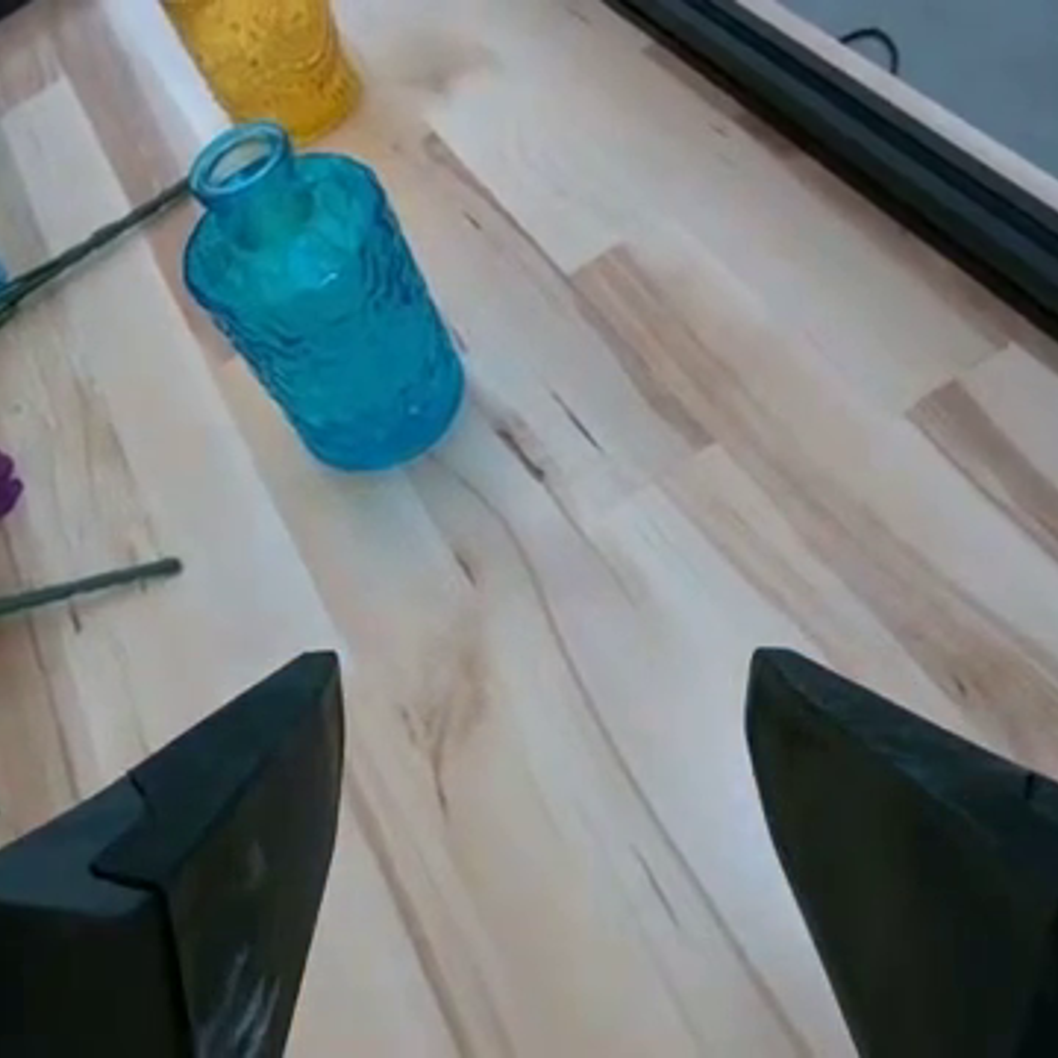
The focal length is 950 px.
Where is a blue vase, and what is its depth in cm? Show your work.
Position in the image: (327, 310)
Endpoints: (230, 129), (398, 466)
Span in the image = sqrt((398 - 230)^2 + (466 - 129)^2) = 377 px
True span ≈ 11.7 cm
Depth = focal length * true span / span in the image = 950 * 11.7 / 377 = 29.5 cm
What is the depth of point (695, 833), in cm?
24.4
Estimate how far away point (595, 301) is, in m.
0.344
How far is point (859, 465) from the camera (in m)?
0.283
